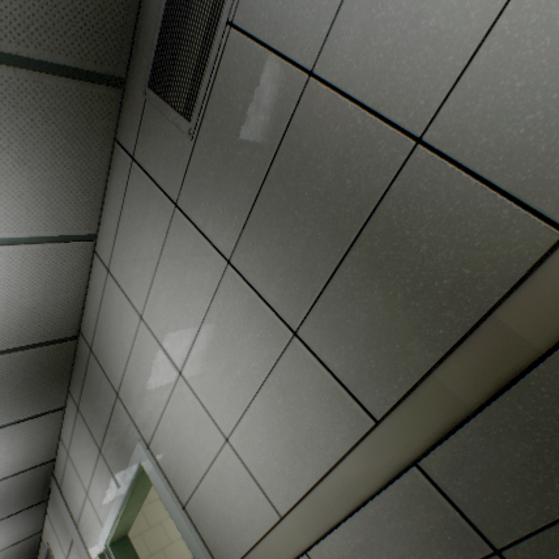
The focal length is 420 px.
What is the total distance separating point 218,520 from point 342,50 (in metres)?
2.34

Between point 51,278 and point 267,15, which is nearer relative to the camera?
point 267,15

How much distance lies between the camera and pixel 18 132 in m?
2.12

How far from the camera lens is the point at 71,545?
441cm

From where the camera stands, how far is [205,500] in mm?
2334

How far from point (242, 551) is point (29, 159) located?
2459 millimetres

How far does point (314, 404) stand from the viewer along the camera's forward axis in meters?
1.71

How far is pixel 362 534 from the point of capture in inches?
63.4

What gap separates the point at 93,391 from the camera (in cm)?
328

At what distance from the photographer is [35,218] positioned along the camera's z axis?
8.03ft

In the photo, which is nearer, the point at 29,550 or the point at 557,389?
the point at 557,389

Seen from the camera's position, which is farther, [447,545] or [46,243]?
[46,243]

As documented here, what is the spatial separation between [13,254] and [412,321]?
7.78 feet

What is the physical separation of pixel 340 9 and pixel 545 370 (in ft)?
4.10

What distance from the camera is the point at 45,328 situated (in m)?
3.01

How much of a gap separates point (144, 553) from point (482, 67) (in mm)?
4738

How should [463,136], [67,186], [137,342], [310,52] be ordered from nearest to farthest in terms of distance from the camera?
[463,136]
[310,52]
[67,186]
[137,342]

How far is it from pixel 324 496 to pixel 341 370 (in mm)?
552

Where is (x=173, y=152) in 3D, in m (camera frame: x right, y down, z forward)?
(-0.55, -0.63, 2.16)

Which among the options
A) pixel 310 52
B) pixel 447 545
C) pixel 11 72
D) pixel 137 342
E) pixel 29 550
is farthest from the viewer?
pixel 29 550

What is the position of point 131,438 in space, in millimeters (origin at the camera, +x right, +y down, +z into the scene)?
(-1114, 1195, 2908)

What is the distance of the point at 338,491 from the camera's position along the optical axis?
161cm

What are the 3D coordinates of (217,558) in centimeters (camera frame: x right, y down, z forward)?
(-37, 170, 232)
